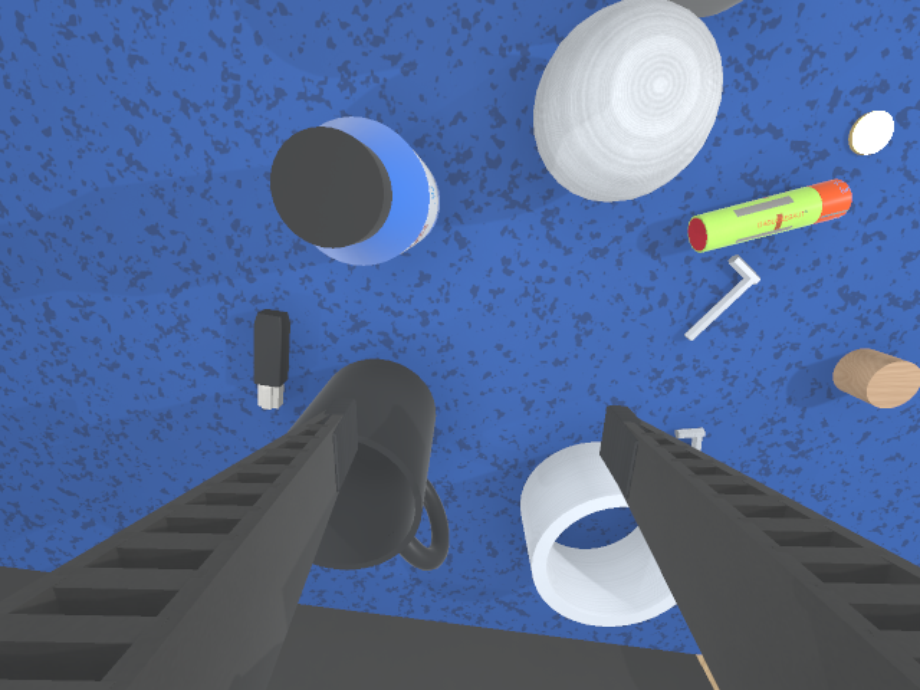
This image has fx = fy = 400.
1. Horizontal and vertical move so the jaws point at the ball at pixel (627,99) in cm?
right: 4.7, up: 10.7
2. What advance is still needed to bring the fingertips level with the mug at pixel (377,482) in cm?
7.0
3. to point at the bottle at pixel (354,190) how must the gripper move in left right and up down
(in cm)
left: 3.5, up: 7.7
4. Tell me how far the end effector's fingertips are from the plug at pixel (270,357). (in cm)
13.7
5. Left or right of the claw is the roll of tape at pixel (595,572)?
right
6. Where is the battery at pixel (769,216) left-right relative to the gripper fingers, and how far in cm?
right: 13.8
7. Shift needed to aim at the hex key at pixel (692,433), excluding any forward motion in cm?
right: 13.1, down: 5.2
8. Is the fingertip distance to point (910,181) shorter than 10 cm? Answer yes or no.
no
